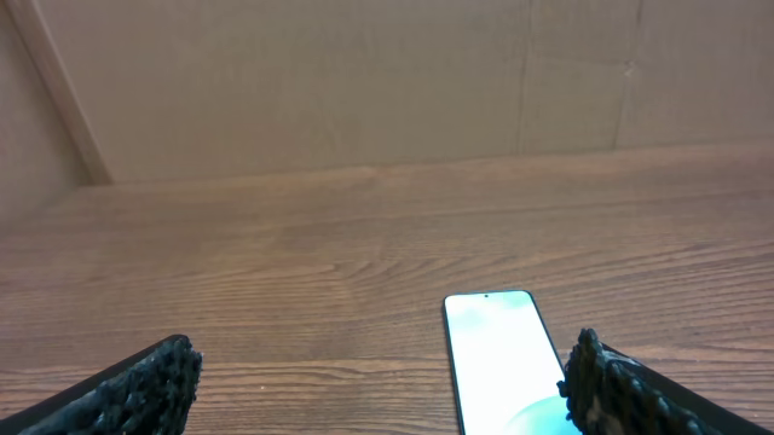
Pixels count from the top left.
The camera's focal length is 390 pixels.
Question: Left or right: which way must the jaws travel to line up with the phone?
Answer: right

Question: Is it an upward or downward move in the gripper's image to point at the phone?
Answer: down

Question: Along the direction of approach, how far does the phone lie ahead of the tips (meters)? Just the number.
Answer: 0.131

